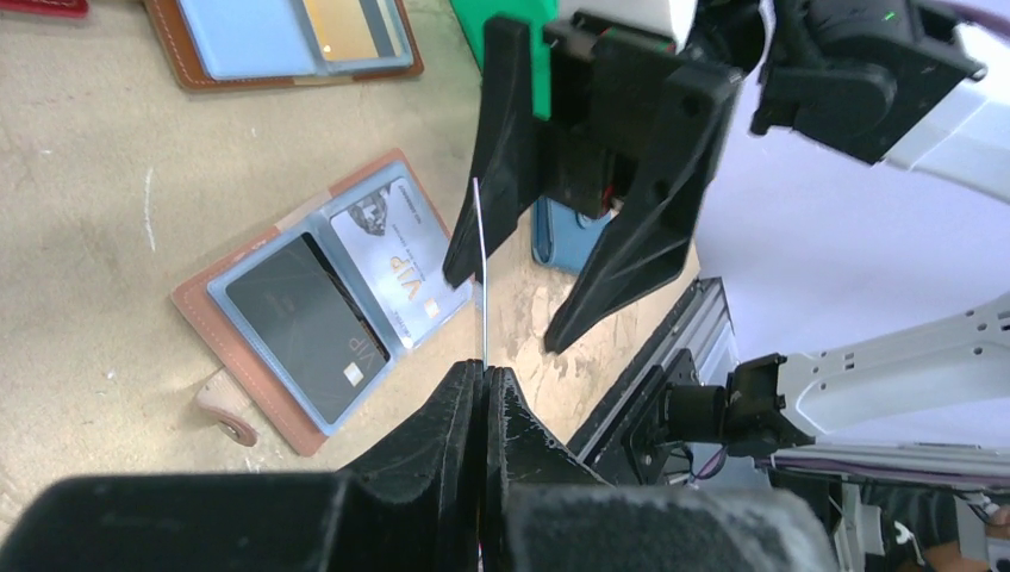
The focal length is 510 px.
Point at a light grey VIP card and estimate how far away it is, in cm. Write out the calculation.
Pixel: (391, 232)
Edge pixels: (368, 195), (444, 321)
Size in pixels = √((444 − 368)² + (321 − 195)²) = 147 px
Real size ≈ 8.7 cm
Depth = focal length × real size / size in pixels = 510 × 8.7 / 147 = 30.2 cm
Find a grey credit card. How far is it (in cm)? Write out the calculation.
Pixel: (288, 297)
Edge pixels: (265, 260), (355, 396)
Size in pixels = √((355 − 265)² + (396 − 260)²) = 163 px
Real size ≈ 8.4 cm
Depth = focal length × real size / size in pixels = 510 × 8.4 / 163 = 26.3 cm
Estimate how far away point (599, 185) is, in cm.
25.3
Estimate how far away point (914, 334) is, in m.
0.40
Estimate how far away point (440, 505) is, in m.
0.06
